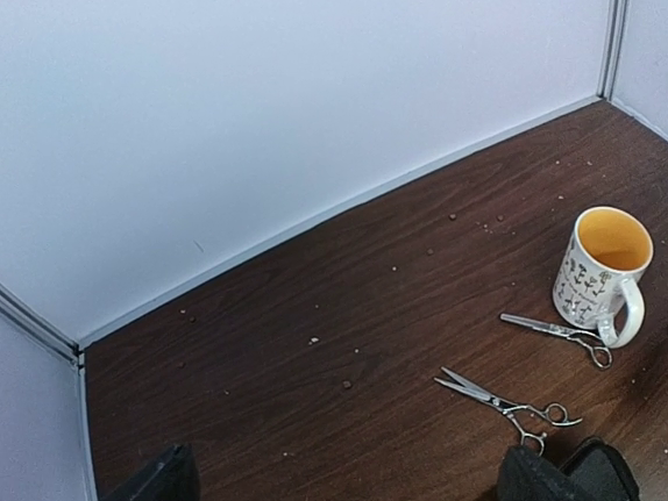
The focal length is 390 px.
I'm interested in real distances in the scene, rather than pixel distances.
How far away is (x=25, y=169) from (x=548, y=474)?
55.1cm

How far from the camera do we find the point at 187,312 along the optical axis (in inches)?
21.30

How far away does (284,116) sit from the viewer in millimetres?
488

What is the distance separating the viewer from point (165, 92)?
15.98 inches

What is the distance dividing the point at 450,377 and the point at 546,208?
293mm

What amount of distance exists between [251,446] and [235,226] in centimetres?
31.2

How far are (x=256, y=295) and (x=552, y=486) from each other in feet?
1.610

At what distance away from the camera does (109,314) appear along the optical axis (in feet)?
1.850

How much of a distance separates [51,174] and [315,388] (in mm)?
419

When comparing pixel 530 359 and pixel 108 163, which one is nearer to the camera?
pixel 530 359

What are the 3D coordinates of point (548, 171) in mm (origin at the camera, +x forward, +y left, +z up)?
(555, -343, 130)

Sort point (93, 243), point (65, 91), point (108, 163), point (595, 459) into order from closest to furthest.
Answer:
point (595, 459)
point (65, 91)
point (108, 163)
point (93, 243)

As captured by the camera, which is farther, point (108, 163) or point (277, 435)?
point (108, 163)

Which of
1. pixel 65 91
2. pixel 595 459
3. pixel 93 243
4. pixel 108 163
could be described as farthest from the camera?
pixel 93 243

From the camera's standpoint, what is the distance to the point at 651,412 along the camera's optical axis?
0.301 metres

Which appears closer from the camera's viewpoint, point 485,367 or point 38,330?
point 485,367

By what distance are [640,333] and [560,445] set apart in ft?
0.575

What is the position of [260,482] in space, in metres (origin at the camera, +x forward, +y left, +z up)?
(0.365, 0.081, -0.249)

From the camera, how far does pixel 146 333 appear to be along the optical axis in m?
0.535

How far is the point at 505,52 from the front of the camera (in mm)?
542

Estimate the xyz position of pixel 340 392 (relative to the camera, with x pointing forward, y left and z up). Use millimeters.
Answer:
(414, -7, -157)

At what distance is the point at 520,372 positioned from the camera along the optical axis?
14.86 inches

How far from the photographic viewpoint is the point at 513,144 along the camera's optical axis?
0.611 metres
